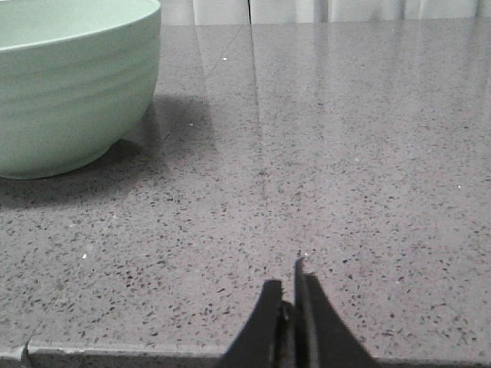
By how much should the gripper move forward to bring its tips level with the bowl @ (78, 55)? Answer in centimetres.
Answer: 14.8 cm
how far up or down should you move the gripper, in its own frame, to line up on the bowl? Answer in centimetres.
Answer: up by 5.4 cm
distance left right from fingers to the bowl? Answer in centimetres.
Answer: left by 11.2 cm
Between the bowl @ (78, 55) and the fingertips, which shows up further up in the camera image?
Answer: the bowl @ (78, 55)
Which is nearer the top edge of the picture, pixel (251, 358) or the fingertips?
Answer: the fingertips
